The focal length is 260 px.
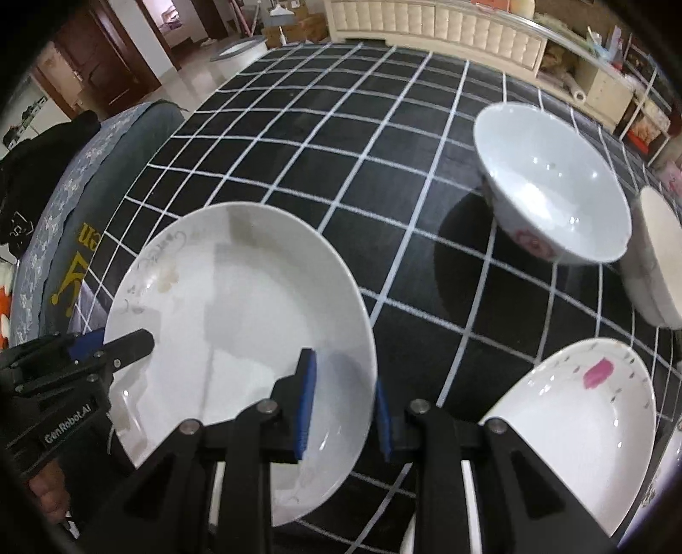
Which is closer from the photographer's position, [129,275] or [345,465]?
[345,465]

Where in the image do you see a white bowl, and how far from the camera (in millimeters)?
[554, 183], 128 millimeters

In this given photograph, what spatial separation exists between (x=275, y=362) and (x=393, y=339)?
63 mm

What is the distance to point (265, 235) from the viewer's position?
14.1 cm

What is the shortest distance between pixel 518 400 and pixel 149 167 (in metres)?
0.38

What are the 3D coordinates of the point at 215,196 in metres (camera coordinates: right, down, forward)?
(-0.101, -0.075, 0.182)

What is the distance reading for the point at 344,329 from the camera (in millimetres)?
118

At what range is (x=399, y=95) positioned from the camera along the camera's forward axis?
0.20 metres

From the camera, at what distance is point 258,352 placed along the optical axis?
0.440 feet

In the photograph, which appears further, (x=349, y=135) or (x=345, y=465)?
(x=349, y=135)

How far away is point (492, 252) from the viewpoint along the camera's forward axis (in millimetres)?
139

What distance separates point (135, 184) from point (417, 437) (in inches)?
13.68

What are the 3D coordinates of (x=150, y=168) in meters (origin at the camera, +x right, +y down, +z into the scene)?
(-0.223, -0.141, 0.220)

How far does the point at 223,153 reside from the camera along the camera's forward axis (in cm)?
19.9

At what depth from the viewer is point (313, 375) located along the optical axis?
0.11 metres

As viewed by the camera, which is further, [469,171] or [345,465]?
[469,171]

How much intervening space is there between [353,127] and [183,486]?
0.777 feet

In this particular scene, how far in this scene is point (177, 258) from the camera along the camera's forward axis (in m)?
0.15
